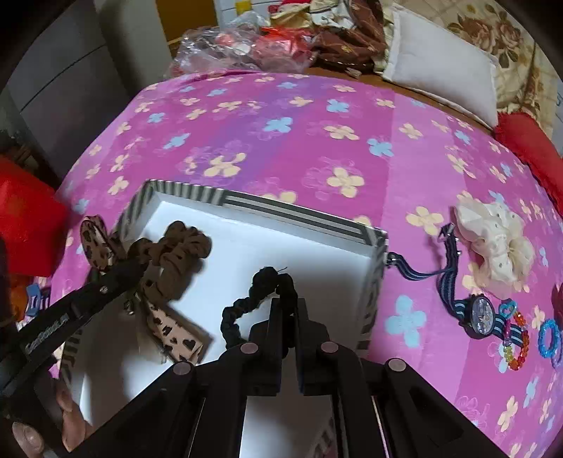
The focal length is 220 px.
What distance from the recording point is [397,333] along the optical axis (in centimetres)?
13.9

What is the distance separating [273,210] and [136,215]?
0.143 m

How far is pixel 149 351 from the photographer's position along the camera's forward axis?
13.3 cm

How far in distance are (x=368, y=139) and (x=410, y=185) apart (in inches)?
3.35

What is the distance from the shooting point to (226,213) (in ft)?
0.597

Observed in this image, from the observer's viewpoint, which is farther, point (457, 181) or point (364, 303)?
point (457, 181)

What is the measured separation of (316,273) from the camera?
16.2 centimetres

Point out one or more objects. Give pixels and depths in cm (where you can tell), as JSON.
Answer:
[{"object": "dark scrunchie", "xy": [246, 307]}, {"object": "lace scrunchie", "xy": [493, 243]}, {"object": "pillow", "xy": [440, 67]}, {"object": "bed", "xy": [282, 141], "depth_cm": 24.2}, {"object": "watch", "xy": [479, 314]}, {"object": "bow scrunchie", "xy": [176, 254], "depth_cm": 15.1}]

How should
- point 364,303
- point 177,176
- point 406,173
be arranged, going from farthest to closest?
point 177,176
point 406,173
point 364,303

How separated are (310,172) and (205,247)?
0.129 meters

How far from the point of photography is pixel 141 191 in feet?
0.583

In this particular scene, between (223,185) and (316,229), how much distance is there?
0.117m

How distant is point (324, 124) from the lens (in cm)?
25.6

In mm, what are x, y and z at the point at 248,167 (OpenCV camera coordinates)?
(-38, -90, 224)

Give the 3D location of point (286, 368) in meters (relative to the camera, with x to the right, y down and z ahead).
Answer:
(0.002, 0.081, 0.133)

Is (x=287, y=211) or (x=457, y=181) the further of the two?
(x=457, y=181)

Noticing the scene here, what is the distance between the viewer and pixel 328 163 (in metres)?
0.219

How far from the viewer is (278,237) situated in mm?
176
